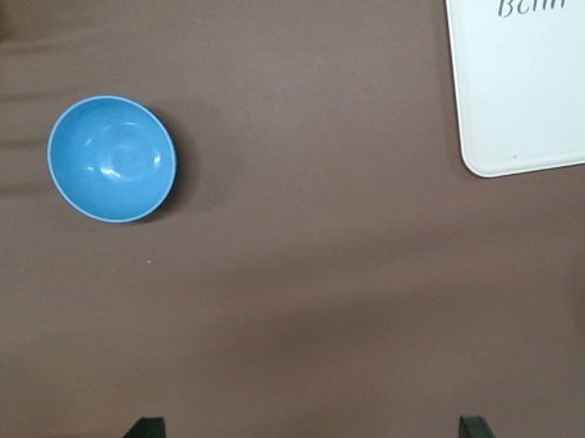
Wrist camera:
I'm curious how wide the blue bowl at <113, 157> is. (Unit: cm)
13.3
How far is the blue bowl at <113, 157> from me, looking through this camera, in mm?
566
